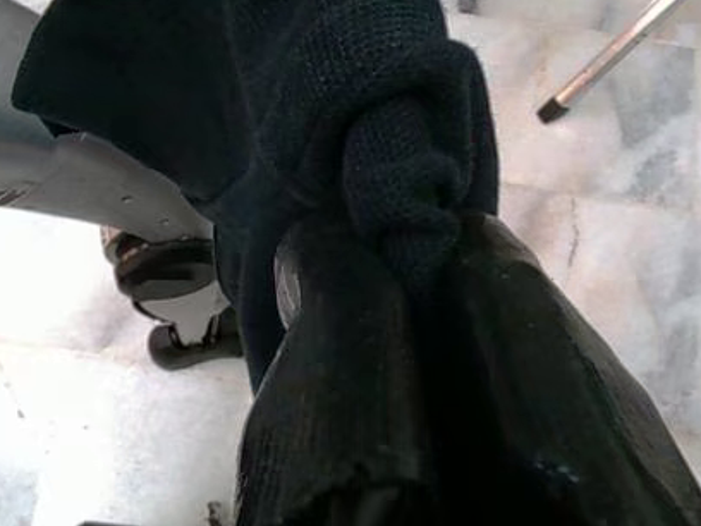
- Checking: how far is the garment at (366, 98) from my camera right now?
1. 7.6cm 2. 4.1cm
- 1
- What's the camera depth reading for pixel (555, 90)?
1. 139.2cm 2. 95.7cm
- 2
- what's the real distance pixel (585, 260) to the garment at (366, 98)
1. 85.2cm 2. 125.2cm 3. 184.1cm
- 1
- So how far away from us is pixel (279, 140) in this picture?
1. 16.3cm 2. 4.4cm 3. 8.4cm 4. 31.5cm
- 3
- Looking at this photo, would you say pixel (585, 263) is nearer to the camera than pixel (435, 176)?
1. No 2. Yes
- 1
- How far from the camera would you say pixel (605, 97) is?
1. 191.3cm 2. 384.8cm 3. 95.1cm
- 3
